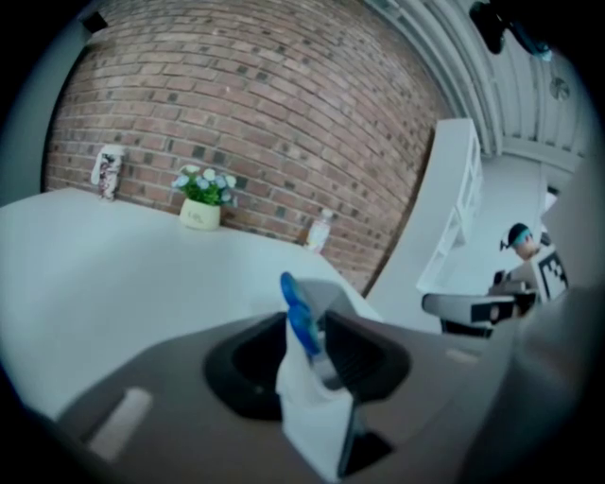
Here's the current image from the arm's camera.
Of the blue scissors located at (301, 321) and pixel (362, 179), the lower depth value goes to the blue scissors located at (301, 321).
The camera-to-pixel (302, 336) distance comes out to 82 mm.
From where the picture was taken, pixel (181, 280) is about 185 mm away.
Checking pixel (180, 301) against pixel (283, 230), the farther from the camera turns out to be pixel (283, 230).
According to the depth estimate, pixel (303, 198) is 562 mm from the camera.
